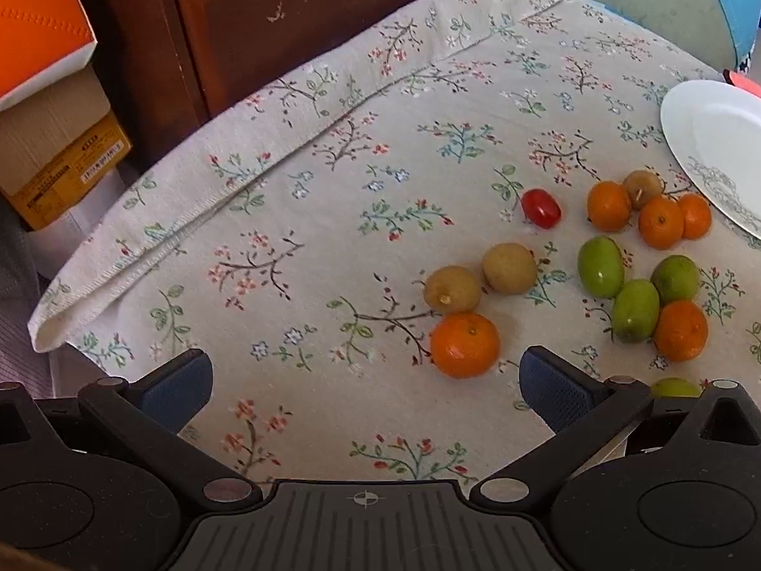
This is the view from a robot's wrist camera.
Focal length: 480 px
Determine the physical width of the orange at (x=463, y=342). Answer in centimeters. Digits only.
=> 3
Tell me how far into the scene the red tomato sits, measured from the camera. Answer in centimeters. Digits only.
=> 28
